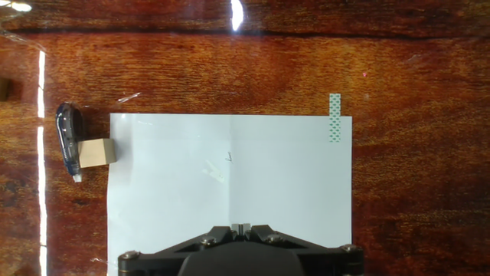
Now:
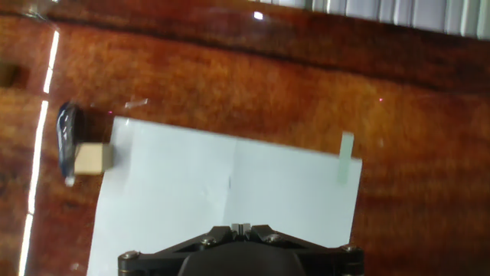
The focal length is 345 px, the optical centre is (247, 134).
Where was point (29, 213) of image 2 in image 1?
[42, 217]
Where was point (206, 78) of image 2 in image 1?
[192, 63]
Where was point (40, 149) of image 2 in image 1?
[43, 154]
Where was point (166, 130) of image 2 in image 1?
[161, 118]
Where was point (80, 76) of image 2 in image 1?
[72, 79]
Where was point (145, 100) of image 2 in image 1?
[137, 92]
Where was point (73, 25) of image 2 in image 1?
[58, 33]
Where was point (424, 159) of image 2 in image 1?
[410, 106]
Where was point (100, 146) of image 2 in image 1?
[101, 139]
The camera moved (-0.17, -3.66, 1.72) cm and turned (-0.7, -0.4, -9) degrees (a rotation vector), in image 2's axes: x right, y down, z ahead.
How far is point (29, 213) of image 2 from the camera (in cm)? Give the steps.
Match in image 1: (42, 217)
Lens distortion: small
Without the rotation = (42, 217) rotated by (0.7, 0.4, 9) degrees = (36, 180)
Disparity in y = 180 − 213 = -33 px
Pixels from centre = 180 − 134 = 46 px
Depth = (focal length × move down − pixels from centre × move ahead) / disparity = (345 × (-3.66) − 46 × 1.72) / (-33) = (-1262.7 − 79.12) / (-33) = -1341.82 / (-33) = 40.7 cm
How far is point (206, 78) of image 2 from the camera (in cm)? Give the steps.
Match in image 1: (192, 63)
Lens distortion: small
Without the rotation = (192, 63) rotated by (0.7, 0.4, 9) degrees = (206, 51)
Disparity in y = 51 − 78 = -27 px
Pixels from centre = 51 − 134 = -83 px
Depth = (focal length × move down − pixels from centre × move ahead) / disparity = (345 × (-3.66) − (-83) × 1.72) / (-27) = (-1262.7 − (-142.76)) / (-27) = -1119.94 / (-27) = 41.5 cm
